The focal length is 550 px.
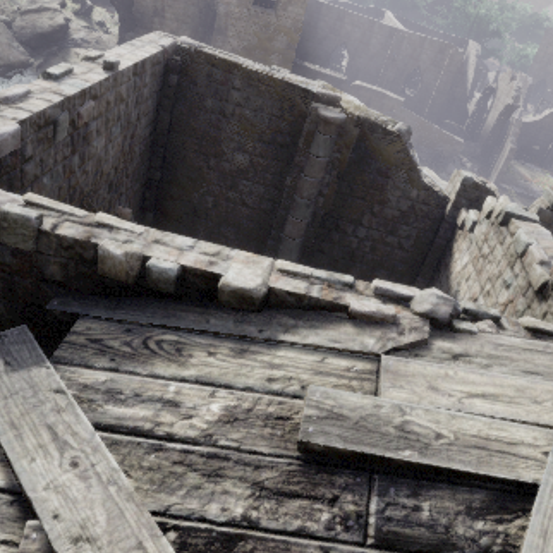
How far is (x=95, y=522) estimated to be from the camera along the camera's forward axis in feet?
15.5

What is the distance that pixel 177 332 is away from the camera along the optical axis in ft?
21.6

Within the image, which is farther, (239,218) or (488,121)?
(488,121)

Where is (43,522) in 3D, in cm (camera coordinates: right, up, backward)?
(-176, -189, -475)

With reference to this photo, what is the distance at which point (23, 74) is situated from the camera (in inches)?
1375

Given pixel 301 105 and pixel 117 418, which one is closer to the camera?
pixel 117 418

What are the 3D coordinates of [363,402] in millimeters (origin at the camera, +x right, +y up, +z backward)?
(909, -1251, -5563)

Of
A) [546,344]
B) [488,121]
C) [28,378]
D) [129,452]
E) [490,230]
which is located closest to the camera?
[129,452]

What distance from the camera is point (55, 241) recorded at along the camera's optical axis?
665 centimetres

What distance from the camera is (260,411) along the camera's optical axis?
18.9 ft

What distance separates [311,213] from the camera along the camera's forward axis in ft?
53.0

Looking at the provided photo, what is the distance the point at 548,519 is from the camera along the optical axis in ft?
15.3

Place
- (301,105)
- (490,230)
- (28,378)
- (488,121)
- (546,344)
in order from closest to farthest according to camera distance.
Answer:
(28,378) < (546,344) < (490,230) < (301,105) < (488,121)

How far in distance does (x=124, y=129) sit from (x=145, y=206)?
426 cm

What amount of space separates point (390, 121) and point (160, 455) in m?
12.3

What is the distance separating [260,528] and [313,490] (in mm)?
558

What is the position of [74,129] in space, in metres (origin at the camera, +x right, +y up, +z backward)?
(-3.59, 2.73, -10.49)

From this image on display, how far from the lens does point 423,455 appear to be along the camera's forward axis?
5.14 m

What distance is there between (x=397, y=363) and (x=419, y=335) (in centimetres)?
52

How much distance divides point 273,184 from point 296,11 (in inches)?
1011

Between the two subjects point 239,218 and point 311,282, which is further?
point 239,218

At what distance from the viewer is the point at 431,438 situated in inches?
208

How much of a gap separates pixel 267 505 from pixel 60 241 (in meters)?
3.73
